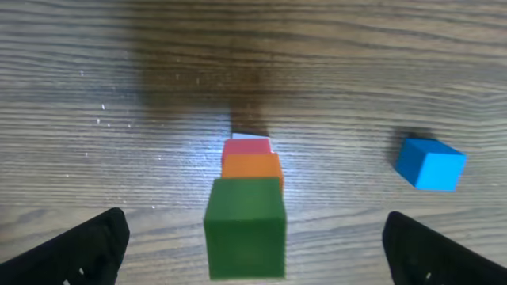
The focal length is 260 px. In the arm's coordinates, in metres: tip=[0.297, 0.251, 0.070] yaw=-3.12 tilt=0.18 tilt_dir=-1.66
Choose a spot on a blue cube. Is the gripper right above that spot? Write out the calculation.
Blue cube: pixel (428, 165)
Where the gripper would land: (253, 224)
Error right in the picture ≈ 0.111 m
Error up in the picture ≈ 0.001 m
Picture right, in the arm's axes = (cos(yaw), sin(yaw)) = (cos(-3.12), sin(-3.12)) = (-1.000, -0.022)
Picture up, in the arm's axes = (-sin(yaw), cos(yaw)) = (0.022, -1.000)
Move = error right × picture right + error up × picture up = 0.111 × (-1.000, -0.022) + 0.001 × (0.022, -1.000) = (-0.111, -0.003) m
Goal = tip + move = (0.297, 0.251) + (-0.111, -0.003) = (0.186, 0.248) m
Distance to move = √((-0.111)² + (-0.003)²) = 0.111 m
Lined up (within 0.02 m)? 0.111 ≥ 0.02, so no
